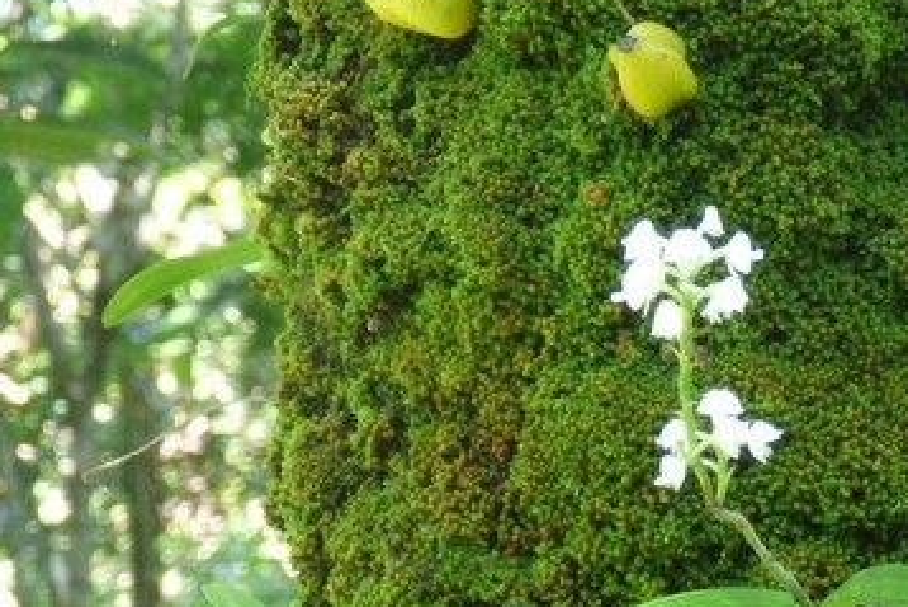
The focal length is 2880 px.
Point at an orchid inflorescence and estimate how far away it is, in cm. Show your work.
Location: (675, 316)
Edges: (678, 227), (716, 501)
Size in pixels = √((716 - 678)² + (501 - 227)²) = 277 px
True size ≈ 7.0 cm
Depth = focal length × true size / size in pixels = 2880 × 7.0 / 277 = 72.8 cm
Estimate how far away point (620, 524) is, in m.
0.77
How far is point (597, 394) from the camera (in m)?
0.77
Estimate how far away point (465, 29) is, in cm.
81.3
